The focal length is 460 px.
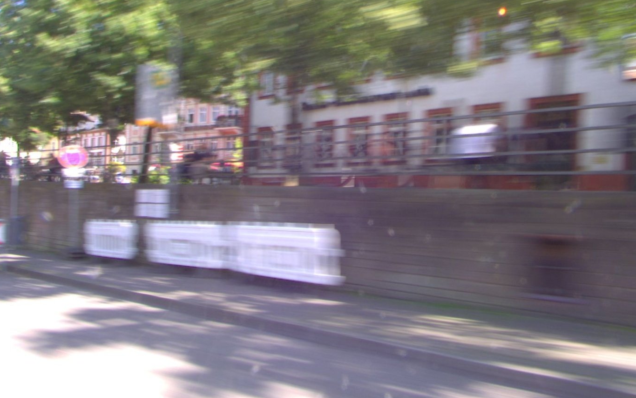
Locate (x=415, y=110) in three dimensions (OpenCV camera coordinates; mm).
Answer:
(4439, -3858, 20721)

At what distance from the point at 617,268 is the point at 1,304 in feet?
28.4

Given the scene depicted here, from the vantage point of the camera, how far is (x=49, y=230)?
14728 mm

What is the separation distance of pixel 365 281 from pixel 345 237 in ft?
2.51

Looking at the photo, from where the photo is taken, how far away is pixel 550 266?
5.72m

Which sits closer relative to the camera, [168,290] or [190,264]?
[168,290]

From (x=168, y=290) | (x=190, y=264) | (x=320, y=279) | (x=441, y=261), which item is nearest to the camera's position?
(x=441, y=261)

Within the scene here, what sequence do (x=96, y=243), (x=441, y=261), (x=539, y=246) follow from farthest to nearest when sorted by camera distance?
(x=96, y=243)
(x=441, y=261)
(x=539, y=246)

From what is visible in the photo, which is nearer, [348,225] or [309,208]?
[348,225]

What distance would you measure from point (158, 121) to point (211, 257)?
3.17m

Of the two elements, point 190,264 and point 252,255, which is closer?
point 252,255

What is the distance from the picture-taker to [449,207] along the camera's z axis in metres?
6.38

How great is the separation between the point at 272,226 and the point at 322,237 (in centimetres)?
172

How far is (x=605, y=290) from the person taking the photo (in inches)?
203

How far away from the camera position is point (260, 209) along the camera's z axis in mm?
8728

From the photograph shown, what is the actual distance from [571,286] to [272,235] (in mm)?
4533

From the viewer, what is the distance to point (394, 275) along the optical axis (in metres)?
6.87

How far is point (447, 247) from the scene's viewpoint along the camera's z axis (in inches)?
251

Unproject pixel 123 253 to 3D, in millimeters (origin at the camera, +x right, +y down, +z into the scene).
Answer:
(-4655, 1247, 11007)

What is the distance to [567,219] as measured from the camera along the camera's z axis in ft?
17.9

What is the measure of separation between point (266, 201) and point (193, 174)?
9.76 feet

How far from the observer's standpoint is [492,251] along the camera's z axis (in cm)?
598

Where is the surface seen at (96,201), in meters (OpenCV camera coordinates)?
(-6.20, 0.07, 12.87)
